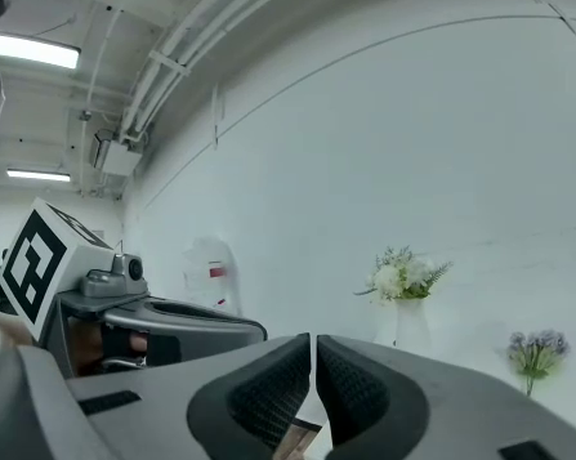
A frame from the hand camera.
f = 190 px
Give me the direct distance from the spot at pixel column 298, row 162 to the spot at pixel column 343, row 191. Use centimeters. Roughly is fine. Just the number.
=> 34
Does the camera see the spot at pixel column 172, row 237 at a greater distance than the spot at pixel column 298, row 162? (Y/N)
=> Y
At what distance from the camera does the spot at pixel column 343, row 191 appear? Use centimeters. Roughly is fine. Just the number.
=> 93
Note to self: check how much farther the spot at pixel column 262, row 130 is from the camera than the spot at pixel column 357, row 195. Use centimeters. Roughly is fine. Just the number.
=> 43
Is it more than 40 cm from the camera to the spot at pixel column 412, row 98? (Y/N)
=> Y
the camera and the spot at pixel column 184, row 272 less than 200 cm apart? (Y/N)
=> Y
